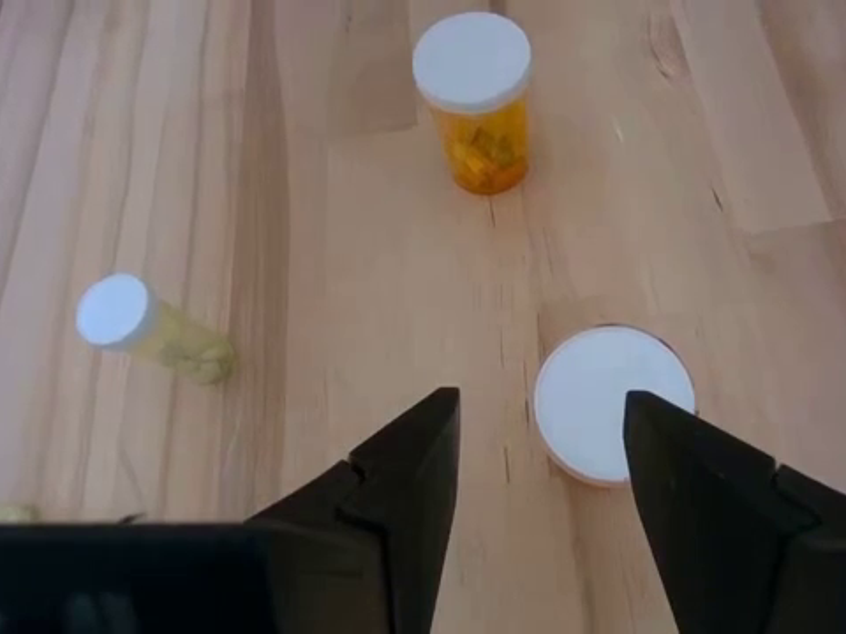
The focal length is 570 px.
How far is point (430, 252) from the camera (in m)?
0.260
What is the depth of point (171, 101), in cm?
30.9
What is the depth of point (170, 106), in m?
0.308
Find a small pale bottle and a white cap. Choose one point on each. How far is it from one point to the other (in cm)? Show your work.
Small pale bottle: at (134, 324), depth ≈ 19.1 cm
White cap: at (471, 62), depth ≈ 21.2 cm
Difference across the image ≈ 14.9 cm
Depth difference = 21.2 - 19.1 = 2.1 cm
Total distance = √(difference across the image² + depth difference²) = √(14.9² + 2.1²) = 15.0 cm
